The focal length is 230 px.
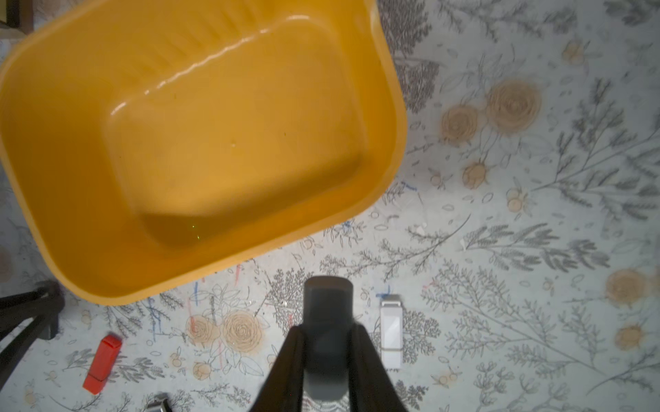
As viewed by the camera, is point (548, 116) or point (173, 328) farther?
point (173, 328)

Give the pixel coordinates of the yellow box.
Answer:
(213, 258)

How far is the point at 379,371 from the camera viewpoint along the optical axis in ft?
0.22

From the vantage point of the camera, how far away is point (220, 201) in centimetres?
20.2

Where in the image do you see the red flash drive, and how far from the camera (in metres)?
[102,359], 0.223 metres

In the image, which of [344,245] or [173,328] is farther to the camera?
[173,328]

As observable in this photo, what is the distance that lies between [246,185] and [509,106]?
21.8 cm

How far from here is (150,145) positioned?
0.20 m

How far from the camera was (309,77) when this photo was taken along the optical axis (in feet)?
0.61

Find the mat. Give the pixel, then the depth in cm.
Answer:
[501,285], 19.0 cm

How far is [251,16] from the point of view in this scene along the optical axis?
175mm

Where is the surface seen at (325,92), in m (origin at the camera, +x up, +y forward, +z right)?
(0.084, 0.185, -0.001)

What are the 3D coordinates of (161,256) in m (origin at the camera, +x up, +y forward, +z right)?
(-0.043, 0.205, -0.147)

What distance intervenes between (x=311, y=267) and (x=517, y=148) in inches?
7.41

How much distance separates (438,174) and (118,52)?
0.838ft

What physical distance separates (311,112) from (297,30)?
6.1 centimetres

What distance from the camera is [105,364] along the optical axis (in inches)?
8.77

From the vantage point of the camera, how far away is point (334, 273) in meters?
0.20

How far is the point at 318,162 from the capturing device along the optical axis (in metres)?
0.19
